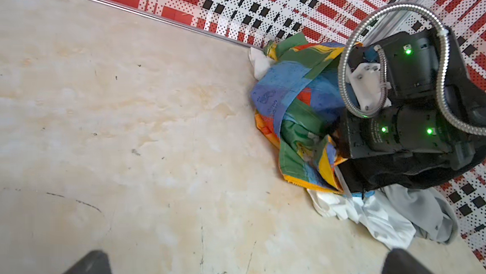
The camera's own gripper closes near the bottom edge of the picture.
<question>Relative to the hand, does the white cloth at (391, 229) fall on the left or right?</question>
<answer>right</answer>
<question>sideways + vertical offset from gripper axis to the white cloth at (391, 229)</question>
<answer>right by 22.7 cm / down by 27.0 cm</answer>
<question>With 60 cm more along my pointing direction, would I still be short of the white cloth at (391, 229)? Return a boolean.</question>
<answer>false</answer>
